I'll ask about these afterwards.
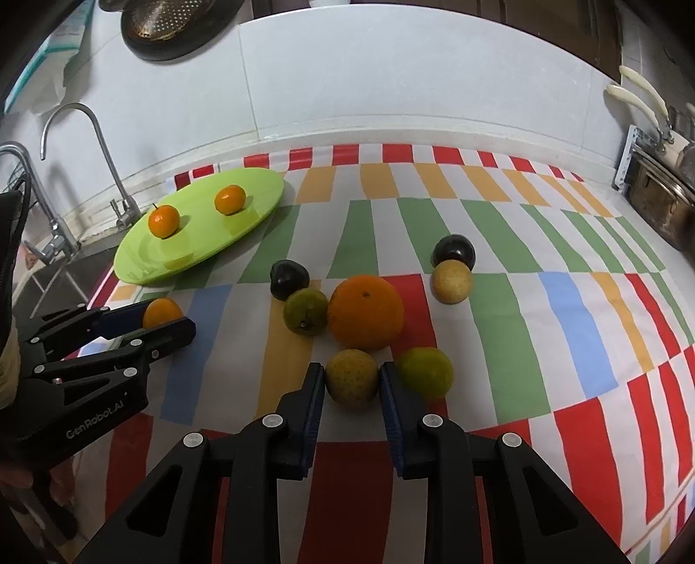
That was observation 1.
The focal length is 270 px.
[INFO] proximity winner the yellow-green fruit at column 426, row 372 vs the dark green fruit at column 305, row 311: The yellow-green fruit.
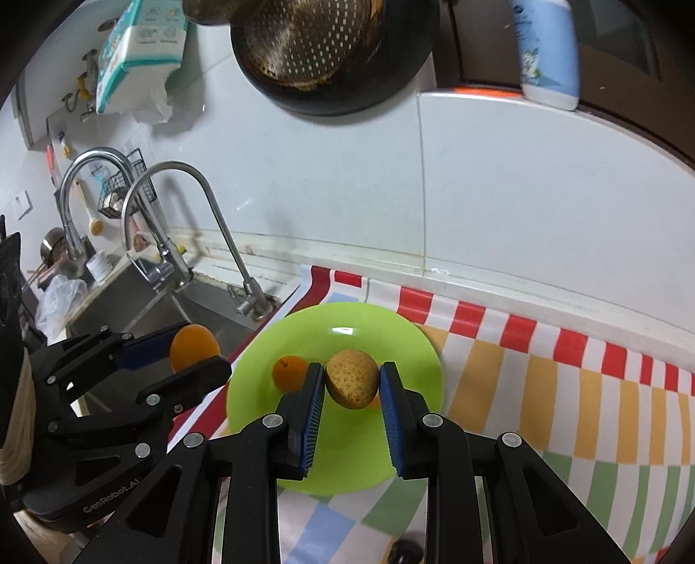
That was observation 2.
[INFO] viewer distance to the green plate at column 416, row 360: 257 millimeters.
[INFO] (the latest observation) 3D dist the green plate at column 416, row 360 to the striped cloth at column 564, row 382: 176 millimeters.
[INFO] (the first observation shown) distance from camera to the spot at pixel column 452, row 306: 164 millimeters.
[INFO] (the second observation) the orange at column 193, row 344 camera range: 129 millimeters.
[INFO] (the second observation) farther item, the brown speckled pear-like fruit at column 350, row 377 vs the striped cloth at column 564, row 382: The striped cloth.
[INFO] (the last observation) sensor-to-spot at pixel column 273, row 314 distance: 367 millimeters.
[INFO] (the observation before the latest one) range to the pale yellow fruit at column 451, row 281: 152 millimeters.
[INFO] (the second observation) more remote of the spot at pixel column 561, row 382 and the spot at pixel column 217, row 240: The spot at pixel column 217, row 240.
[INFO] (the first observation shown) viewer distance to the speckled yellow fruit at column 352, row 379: 111 millimeters.
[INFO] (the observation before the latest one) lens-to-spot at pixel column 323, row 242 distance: 218 millimeters.
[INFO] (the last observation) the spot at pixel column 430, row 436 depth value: 71 millimeters.
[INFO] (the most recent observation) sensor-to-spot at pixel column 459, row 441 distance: 66 millimeters.
